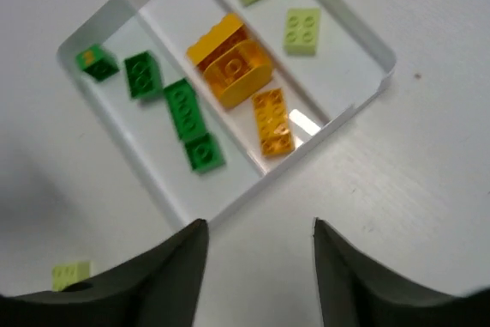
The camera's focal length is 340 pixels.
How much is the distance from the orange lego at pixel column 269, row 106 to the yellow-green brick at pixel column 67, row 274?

~27.9 centimetres

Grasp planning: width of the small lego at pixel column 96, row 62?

~3.4 centimetres

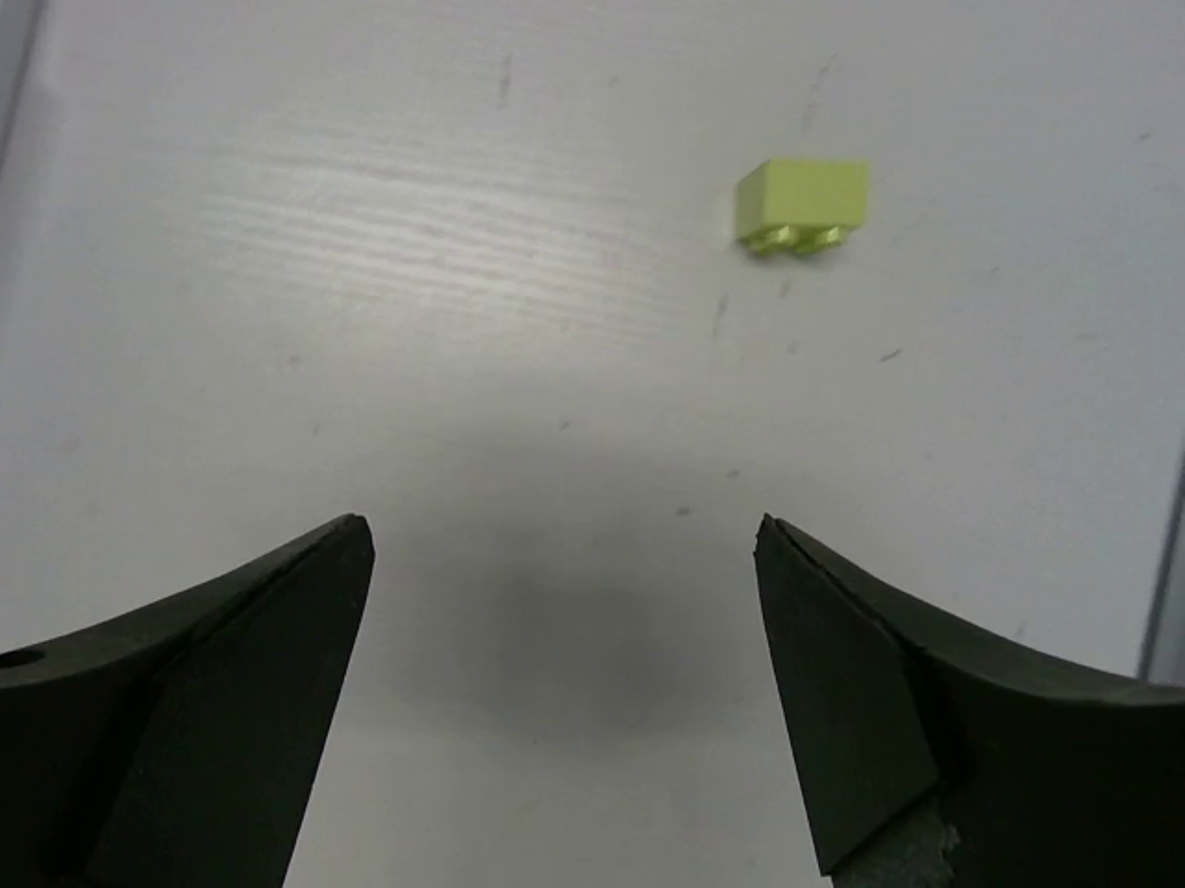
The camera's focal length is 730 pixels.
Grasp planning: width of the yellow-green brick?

~4.1 centimetres

